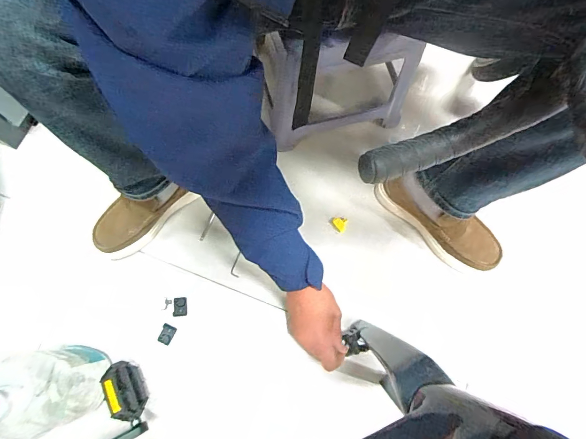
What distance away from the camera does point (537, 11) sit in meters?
0.380

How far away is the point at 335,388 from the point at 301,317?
238mm

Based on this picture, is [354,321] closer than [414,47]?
No

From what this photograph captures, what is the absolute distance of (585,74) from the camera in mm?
195

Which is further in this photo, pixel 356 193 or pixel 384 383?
pixel 356 193

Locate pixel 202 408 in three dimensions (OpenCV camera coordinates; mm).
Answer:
(-169, 351, 643)

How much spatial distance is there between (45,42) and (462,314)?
0.725 m

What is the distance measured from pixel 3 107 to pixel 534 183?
945mm

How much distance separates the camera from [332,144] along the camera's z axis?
0.843 meters

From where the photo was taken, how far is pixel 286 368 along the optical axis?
2.311ft

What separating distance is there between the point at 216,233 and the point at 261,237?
0.283 m

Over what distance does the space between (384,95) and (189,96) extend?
63.5 cm

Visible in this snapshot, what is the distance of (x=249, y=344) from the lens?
0.719 meters

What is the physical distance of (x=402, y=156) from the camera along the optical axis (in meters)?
0.294

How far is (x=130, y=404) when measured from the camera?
54.1 centimetres

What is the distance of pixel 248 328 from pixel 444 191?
1.501 feet

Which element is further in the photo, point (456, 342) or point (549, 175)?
point (456, 342)

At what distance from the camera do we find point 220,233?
727mm

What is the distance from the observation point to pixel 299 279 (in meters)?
0.511

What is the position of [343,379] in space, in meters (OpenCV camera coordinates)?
(0.096, 0.306, 0.677)

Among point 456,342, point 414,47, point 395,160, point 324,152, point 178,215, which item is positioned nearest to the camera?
point 395,160

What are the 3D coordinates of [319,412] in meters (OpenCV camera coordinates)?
(0.048, 0.362, 0.660)

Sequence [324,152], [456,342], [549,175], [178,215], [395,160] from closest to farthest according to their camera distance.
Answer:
1. [395,160]
2. [549,175]
3. [456,342]
4. [178,215]
5. [324,152]
